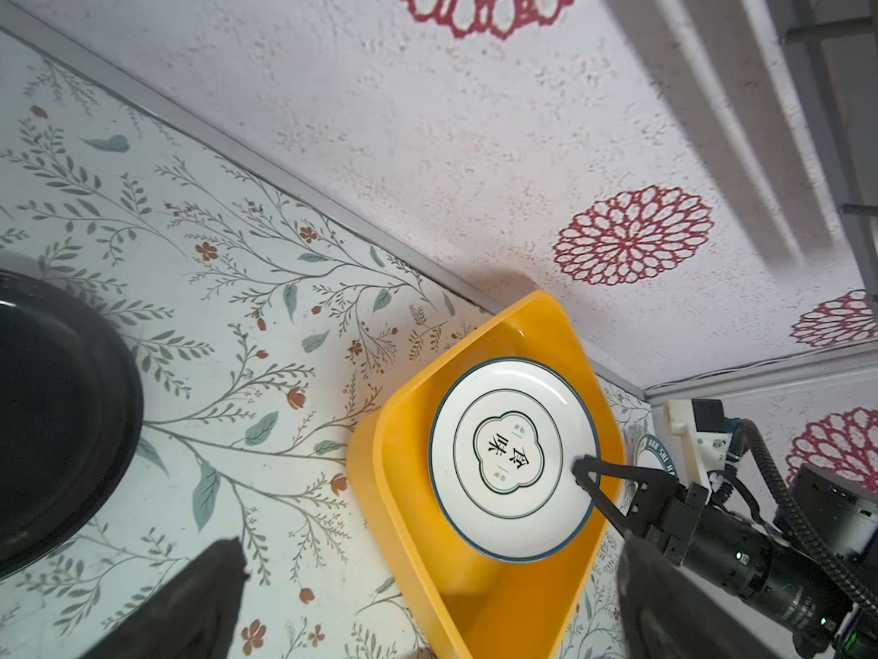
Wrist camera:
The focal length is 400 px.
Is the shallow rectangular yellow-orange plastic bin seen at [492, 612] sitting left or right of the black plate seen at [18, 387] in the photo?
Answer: right
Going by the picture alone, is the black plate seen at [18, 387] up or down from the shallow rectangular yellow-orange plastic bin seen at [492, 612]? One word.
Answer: up
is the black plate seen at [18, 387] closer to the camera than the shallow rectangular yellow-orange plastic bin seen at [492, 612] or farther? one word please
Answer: closer
